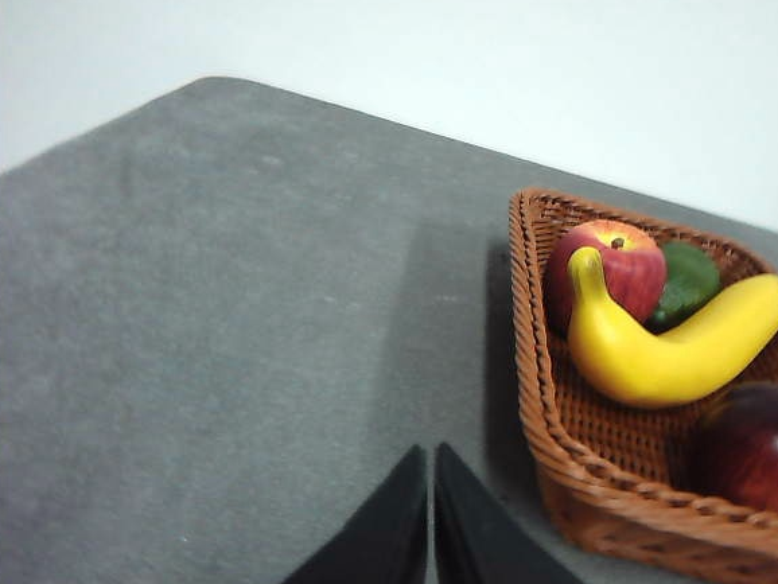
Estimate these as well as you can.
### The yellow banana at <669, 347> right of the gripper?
yes

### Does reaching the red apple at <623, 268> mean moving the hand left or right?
right

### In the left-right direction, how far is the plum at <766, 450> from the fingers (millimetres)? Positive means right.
138

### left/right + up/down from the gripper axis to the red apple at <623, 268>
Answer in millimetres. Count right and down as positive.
[106, 24]

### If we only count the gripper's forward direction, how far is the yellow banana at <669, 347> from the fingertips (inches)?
7.3

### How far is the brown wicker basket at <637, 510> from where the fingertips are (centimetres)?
11.7

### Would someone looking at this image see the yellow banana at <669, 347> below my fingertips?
no

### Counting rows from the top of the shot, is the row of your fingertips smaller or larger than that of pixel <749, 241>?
larger

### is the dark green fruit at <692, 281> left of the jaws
no

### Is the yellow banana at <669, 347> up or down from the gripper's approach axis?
down

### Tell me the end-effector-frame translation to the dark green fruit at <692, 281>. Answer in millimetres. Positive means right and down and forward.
[163, 44, 264]

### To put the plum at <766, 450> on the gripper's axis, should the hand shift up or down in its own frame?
down

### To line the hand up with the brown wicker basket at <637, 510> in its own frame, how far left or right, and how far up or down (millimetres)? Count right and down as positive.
[69, 65]

